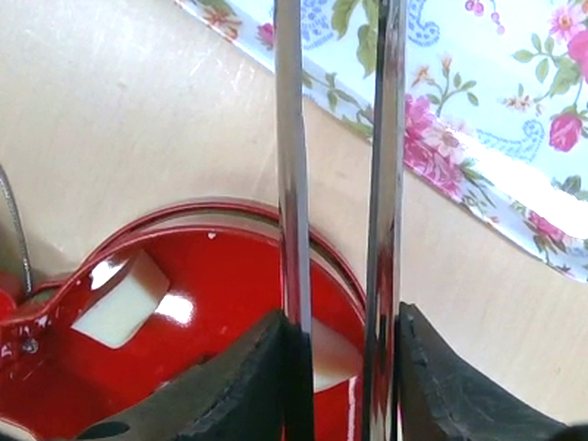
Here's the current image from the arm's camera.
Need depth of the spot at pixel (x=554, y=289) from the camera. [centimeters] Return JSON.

{"value_cm": 21.0}

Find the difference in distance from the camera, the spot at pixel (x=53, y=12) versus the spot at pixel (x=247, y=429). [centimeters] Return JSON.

{"value_cm": 10.7}

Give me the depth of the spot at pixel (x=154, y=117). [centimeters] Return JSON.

{"value_cm": 20.1}

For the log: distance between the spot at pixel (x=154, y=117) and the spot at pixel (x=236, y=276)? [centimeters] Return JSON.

{"value_cm": 6.0}

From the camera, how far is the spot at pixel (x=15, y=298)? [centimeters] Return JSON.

{"value_cm": 19.4}

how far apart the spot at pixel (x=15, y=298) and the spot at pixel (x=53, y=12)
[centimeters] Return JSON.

{"value_cm": 9.2}

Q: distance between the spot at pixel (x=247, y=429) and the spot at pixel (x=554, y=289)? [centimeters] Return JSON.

{"value_cm": 16.2}

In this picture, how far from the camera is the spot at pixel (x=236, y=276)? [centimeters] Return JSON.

{"value_cm": 20.3}

